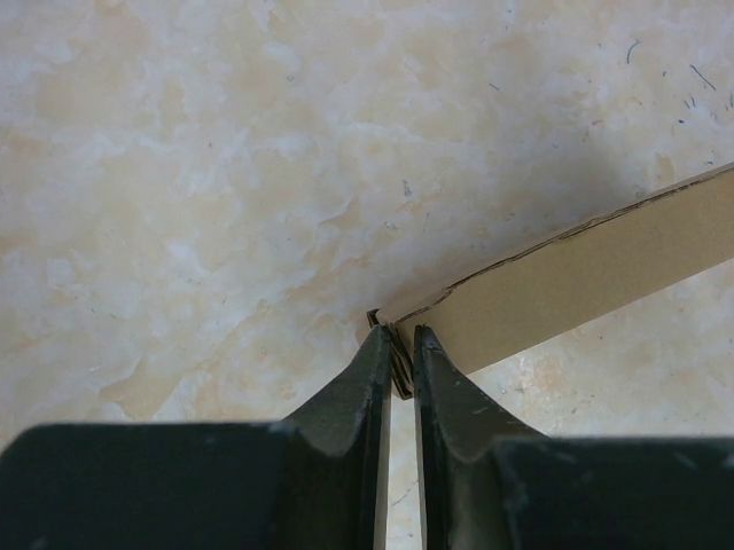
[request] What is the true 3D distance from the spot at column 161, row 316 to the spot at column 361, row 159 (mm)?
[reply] It comes to 146 millimeters.
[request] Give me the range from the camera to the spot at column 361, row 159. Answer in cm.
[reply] Roughly 30.2 centimeters.
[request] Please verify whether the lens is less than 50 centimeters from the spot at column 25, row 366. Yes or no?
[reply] yes
